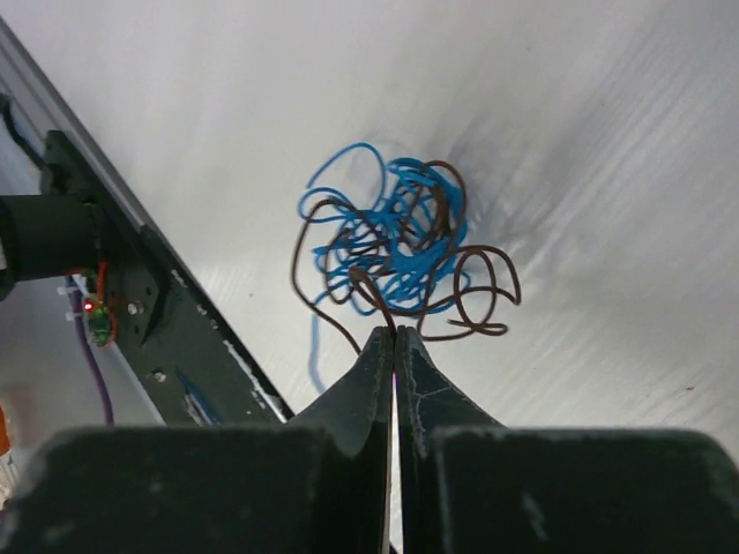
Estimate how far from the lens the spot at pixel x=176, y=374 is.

Approximately 14.4 inches.

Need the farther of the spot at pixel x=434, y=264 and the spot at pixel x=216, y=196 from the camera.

The spot at pixel x=216, y=196.

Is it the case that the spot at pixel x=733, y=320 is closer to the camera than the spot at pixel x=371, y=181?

Yes.

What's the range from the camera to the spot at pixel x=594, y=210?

Approximately 6.7 inches.

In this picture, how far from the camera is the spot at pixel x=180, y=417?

Approximately 14.6 inches.

